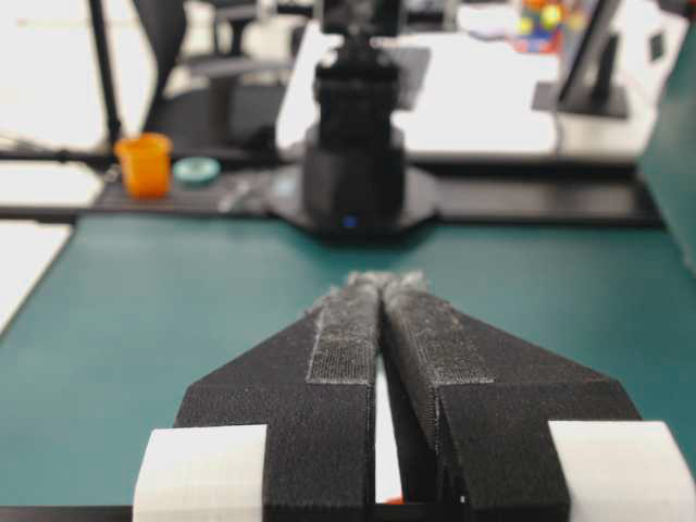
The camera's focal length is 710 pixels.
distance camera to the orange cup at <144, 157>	794mm.
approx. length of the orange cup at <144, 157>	75mm.
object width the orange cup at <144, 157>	53mm.
